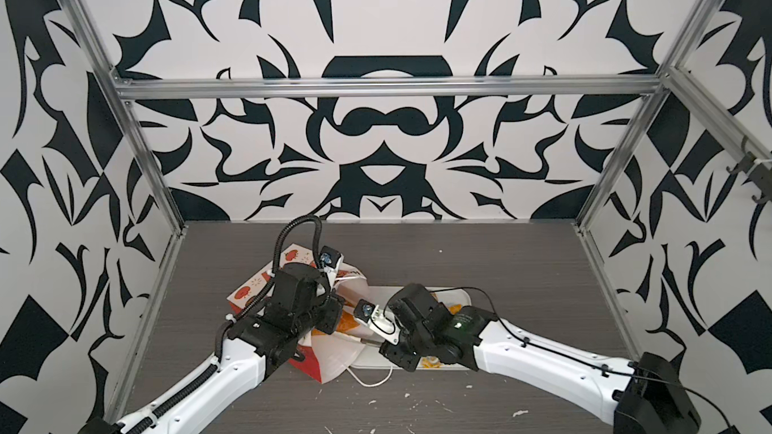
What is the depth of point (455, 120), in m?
1.044
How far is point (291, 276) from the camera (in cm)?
61.6
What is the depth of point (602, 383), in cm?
46.9
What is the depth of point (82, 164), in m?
0.869
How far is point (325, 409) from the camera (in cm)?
89.2
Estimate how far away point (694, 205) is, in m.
0.871
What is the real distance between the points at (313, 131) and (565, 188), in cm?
70.7
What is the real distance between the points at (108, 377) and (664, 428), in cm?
101.5
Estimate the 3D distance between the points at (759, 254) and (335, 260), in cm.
72.6
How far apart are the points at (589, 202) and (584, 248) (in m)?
0.129
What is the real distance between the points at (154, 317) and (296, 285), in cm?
62.8
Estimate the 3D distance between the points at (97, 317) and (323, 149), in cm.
64.6
